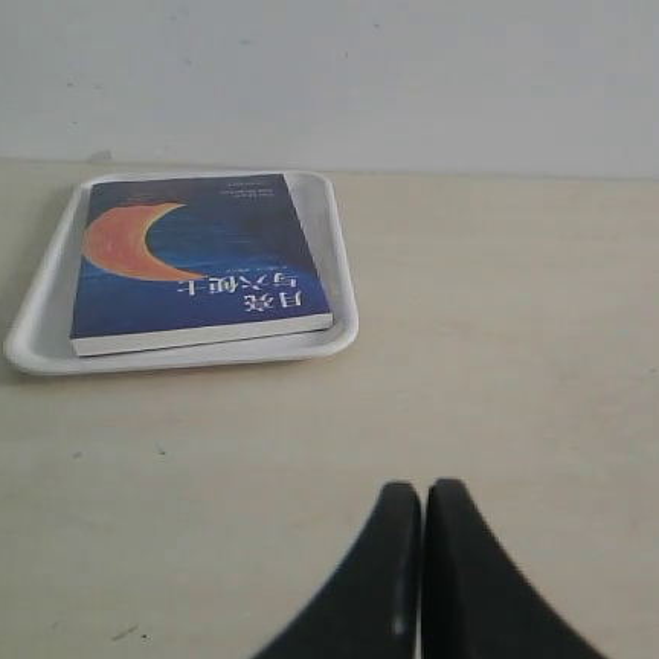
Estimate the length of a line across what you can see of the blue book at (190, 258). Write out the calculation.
Physical size ~ 14.7 cm
Opposite edges: (79, 270), (308, 247)
Size in the image = sqrt((308 - 79)**2 + (270 - 247)**2) = 230 px
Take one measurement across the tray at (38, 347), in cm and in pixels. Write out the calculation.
Physical size ~ 19.9 cm
Opposite edges: (34, 278), (346, 258)
Size in the image = sqrt((346 - 34)**2 + (278 - 258)**2) = 313 px
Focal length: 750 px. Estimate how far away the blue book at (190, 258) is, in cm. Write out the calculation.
Depth = focal length * physical size / size in the image = 750 * 14.7 / 230 = 47.9 cm
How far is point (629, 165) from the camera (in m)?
0.691
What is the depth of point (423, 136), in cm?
66.4
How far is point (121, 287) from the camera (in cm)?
47.0
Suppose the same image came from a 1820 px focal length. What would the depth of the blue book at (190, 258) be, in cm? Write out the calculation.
Depth = focal length * physical size / size in the image = 1820 * 14.7 / 230 = 116.3 cm
